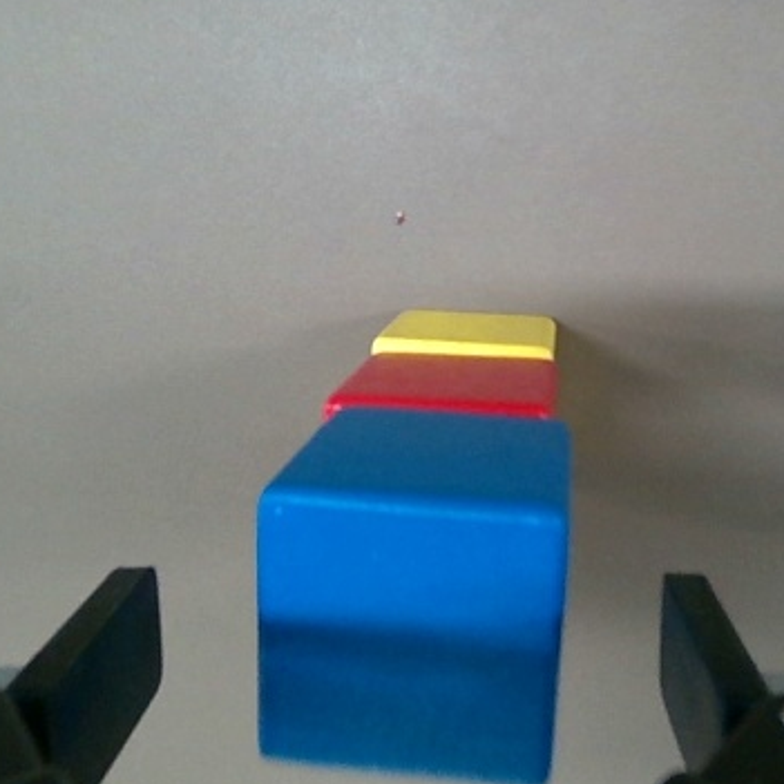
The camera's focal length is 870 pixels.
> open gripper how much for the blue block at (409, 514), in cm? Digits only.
5
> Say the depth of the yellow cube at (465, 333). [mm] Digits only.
248
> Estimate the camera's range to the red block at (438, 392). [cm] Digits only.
18
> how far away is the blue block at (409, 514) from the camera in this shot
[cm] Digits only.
13
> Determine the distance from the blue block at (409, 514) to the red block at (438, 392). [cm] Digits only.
5
